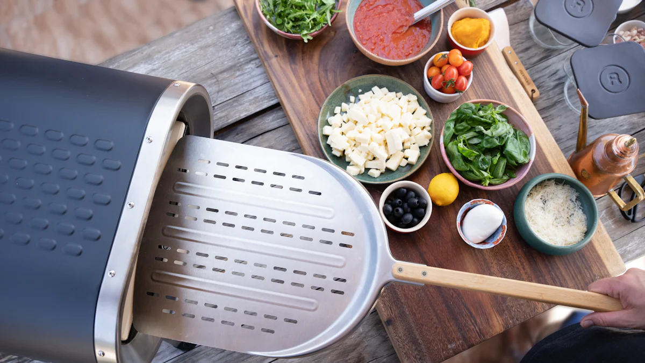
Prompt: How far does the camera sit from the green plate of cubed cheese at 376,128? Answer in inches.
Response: The green plate of cubed cheese at 376,128 has a depth from the camera of 36.2 in.

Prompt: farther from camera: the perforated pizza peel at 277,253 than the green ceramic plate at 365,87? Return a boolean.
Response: False

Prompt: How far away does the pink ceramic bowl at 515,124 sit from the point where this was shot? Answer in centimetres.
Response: Seen from the camera, the pink ceramic bowl at 515,124 lies at a depth of 92.8 cm.

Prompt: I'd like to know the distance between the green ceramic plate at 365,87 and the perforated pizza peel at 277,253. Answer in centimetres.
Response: The straight-line distance between the green ceramic plate at 365,87 and the perforated pizza peel at 277,253 is 43.3 cm.

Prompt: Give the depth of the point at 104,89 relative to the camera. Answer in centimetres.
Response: The point at 104,89 has a depth from the camera of 65.6 cm.

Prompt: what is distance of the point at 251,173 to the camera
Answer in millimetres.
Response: The camera sees the point at 251,173 at a depth of 697 mm.

